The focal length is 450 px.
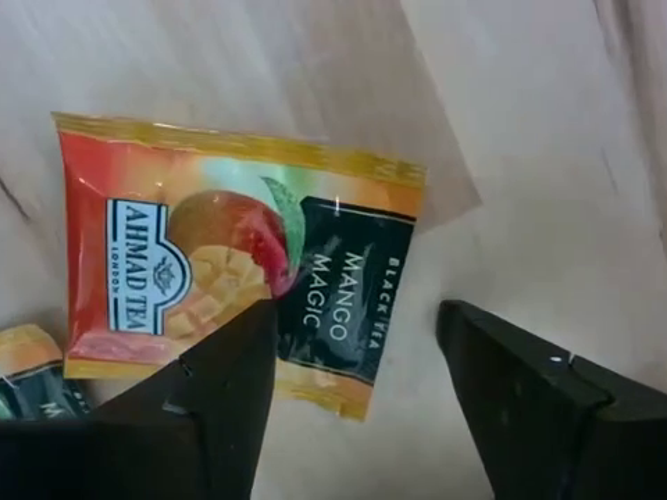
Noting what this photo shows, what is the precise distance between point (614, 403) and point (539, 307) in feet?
0.137

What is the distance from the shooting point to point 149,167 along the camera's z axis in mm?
91

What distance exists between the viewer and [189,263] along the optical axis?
0.321ft

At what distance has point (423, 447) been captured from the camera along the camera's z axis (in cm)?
11.7

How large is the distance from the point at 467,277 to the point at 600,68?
48 mm

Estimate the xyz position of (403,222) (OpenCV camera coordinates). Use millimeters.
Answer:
(15, -6, 95)

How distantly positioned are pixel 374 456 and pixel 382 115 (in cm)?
8.5

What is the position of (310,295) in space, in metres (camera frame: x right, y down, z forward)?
(-0.005, 0.010, 0.101)

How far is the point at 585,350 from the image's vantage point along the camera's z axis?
10.7cm

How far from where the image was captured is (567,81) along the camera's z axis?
8.6cm

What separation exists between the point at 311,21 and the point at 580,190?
0.064 m

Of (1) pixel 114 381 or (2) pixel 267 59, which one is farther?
(1) pixel 114 381

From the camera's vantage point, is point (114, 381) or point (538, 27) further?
point (114, 381)

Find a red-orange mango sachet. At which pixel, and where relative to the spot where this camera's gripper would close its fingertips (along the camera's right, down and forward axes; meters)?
(238, 300), offset (-0.030, -0.006, -0.009)

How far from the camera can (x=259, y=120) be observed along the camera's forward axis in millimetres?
89

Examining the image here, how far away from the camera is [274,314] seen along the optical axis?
0.324ft

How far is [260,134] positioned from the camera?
9.0 centimetres
